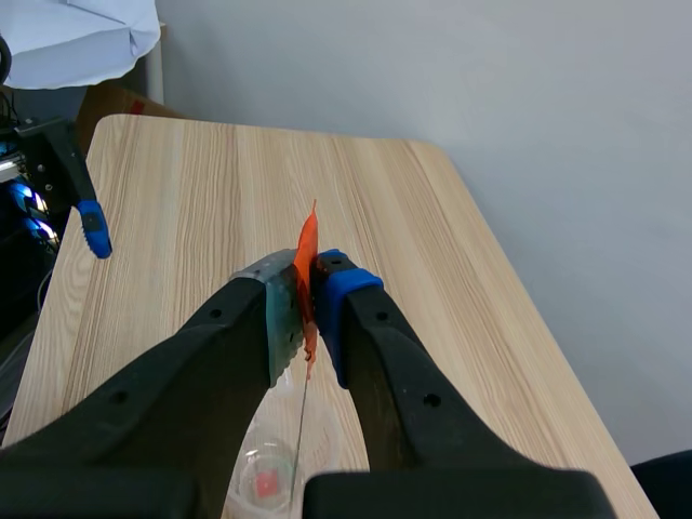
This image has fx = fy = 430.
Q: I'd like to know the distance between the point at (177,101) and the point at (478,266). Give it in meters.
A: 0.813
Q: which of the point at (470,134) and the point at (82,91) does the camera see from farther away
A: point at (82,91)
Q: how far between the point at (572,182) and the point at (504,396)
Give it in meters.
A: 0.461
